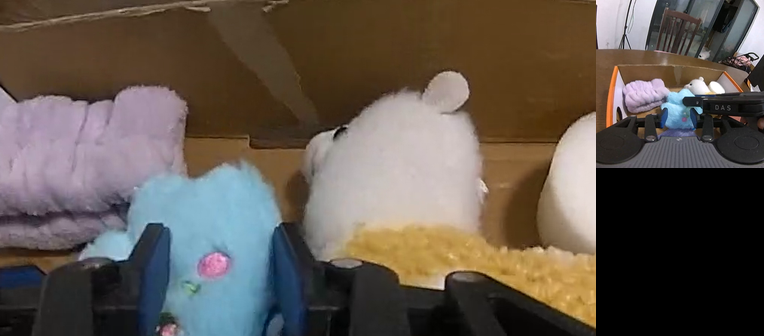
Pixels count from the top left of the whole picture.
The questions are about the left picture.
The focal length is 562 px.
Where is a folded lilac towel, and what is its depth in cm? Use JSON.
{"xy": [70, 168], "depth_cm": 20.5}
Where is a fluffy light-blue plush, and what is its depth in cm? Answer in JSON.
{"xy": [207, 258], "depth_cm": 13.7}
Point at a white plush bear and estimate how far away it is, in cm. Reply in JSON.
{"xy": [402, 168], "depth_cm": 15.2}
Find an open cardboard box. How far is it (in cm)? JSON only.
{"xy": [447, 16], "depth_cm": 17.3}
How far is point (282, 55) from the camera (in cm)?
20.6
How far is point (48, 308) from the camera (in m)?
0.081
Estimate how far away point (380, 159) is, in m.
0.158
